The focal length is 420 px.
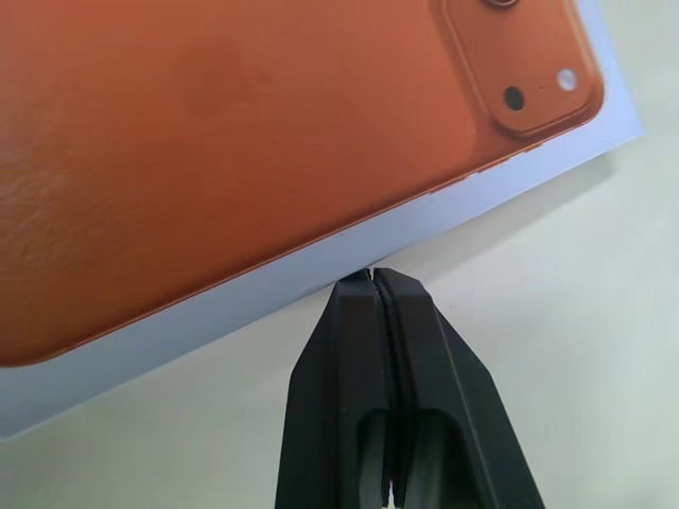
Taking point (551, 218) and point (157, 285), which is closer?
point (157, 285)

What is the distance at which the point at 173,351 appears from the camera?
0.269 ft

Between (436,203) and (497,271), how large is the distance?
4.4 cm

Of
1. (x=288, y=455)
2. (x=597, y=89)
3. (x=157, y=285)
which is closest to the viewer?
(x=288, y=455)

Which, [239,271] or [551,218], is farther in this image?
[551,218]

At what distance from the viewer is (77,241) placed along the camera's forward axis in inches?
3.30

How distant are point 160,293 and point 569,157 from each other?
10.8 cm

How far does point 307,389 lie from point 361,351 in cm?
1.0

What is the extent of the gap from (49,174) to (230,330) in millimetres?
48

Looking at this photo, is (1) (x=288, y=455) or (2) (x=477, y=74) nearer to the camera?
(1) (x=288, y=455)

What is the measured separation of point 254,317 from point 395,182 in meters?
0.047

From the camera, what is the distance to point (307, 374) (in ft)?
0.217

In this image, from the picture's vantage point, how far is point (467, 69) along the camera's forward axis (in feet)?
0.366

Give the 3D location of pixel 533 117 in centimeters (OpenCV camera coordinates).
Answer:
(5.6, -3.8, 11.6)

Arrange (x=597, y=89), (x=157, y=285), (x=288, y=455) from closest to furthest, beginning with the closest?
1. (x=288, y=455)
2. (x=157, y=285)
3. (x=597, y=89)

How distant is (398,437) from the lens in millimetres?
62

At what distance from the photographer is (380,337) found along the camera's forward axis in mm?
72

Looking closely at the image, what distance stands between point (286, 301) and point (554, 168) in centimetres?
7.9

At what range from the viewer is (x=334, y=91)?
0.098 m

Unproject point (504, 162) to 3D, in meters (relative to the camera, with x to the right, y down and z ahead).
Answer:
(0.042, -0.023, 0.104)

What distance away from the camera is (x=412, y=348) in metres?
0.066

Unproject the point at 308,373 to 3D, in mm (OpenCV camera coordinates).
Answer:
(-4, 19, 66)

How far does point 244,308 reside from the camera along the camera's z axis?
8.5cm
